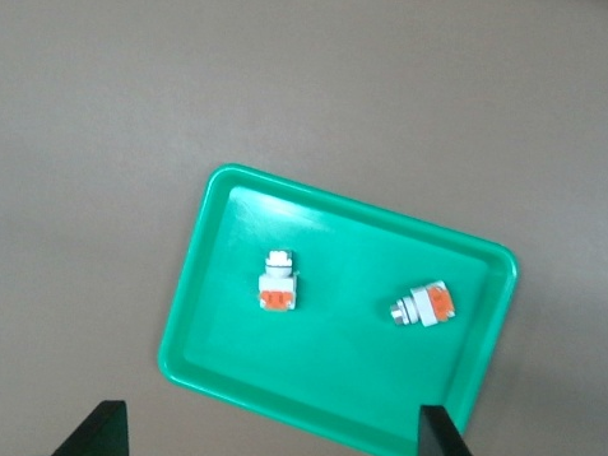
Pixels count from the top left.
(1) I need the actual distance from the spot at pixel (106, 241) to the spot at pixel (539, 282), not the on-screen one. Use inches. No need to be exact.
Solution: around 19in
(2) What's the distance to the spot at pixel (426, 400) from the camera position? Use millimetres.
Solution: around 535mm
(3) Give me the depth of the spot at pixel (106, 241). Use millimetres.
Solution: around 572mm
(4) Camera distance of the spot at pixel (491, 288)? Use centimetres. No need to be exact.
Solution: around 52cm
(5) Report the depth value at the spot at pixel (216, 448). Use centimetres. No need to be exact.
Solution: around 56cm
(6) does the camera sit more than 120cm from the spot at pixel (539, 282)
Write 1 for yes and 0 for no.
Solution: 0
